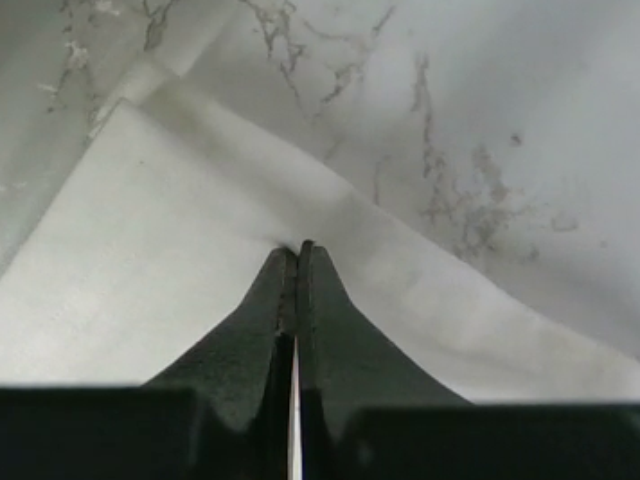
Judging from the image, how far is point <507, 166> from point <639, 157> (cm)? approximately 3.3 cm
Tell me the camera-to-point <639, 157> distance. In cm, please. approximately 18.1 cm
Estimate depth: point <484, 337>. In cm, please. approximately 19.3 cm
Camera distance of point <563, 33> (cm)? approximately 17.4 cm
